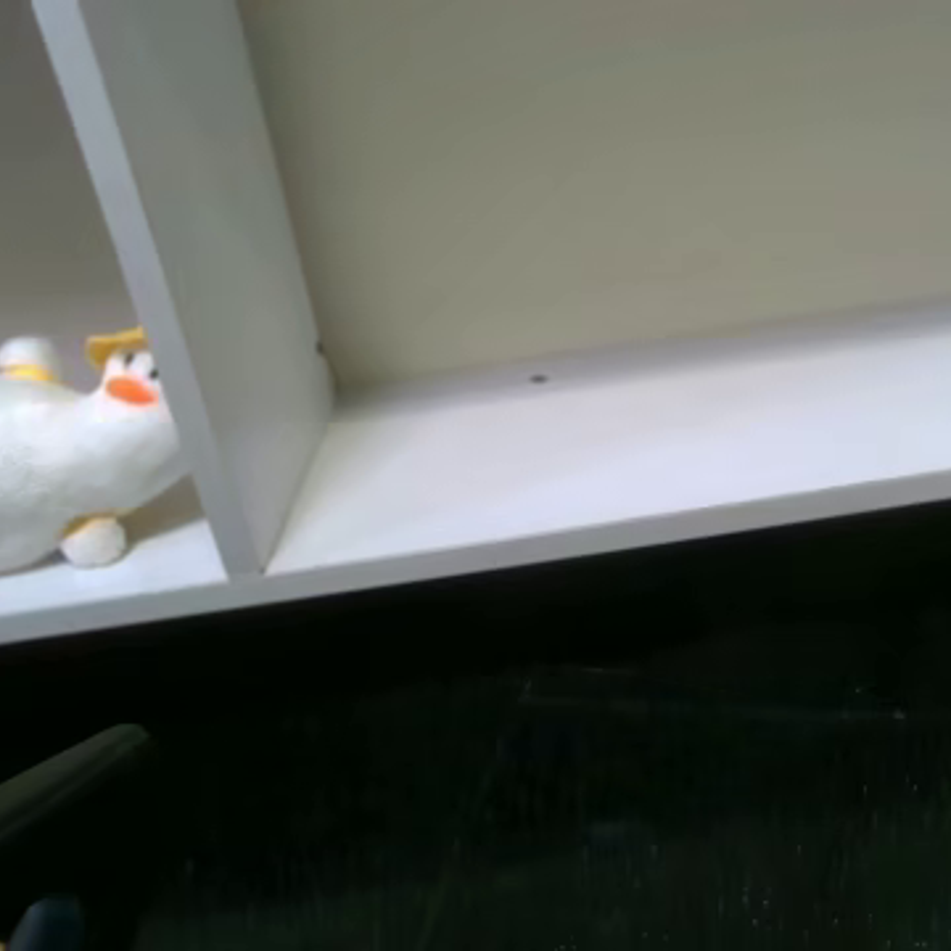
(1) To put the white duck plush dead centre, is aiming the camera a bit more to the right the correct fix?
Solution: no
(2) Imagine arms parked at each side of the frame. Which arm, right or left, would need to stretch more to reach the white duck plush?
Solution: right
